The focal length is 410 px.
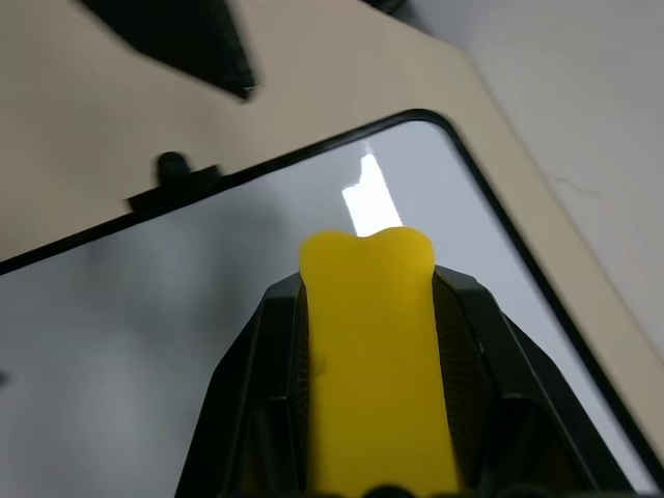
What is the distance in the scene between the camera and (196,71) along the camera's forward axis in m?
0.093

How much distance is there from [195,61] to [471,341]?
0.082 m

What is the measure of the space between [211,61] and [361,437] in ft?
0.277

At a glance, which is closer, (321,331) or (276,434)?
(276,434)

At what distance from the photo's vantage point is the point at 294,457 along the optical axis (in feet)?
0.216

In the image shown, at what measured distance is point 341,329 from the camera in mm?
89

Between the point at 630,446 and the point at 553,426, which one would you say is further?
the point at 630,446

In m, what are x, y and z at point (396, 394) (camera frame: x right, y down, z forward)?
(0.014, 0.029, 0.081)

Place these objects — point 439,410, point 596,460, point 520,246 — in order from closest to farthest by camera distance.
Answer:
point 596,460 → point 439,410 → point 520,246

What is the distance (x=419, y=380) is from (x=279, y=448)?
0.032m

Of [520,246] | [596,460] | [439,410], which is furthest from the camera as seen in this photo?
[520,246]

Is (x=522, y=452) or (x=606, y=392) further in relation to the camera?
(x=606, y=392)

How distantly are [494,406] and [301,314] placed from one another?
0.128 ft

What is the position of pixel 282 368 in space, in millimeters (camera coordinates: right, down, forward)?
(-7, 19, 66)

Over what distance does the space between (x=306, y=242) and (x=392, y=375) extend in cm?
3.7

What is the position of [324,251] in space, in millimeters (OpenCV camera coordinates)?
(-1, 1, 98)

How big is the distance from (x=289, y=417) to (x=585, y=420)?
0.146 feet

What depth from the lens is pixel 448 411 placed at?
78 millimetres

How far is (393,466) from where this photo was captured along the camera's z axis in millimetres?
75

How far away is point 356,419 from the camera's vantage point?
0.259 ft

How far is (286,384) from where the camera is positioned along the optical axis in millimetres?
63

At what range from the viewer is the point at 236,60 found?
9.0 cm

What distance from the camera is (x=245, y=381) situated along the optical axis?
65mm
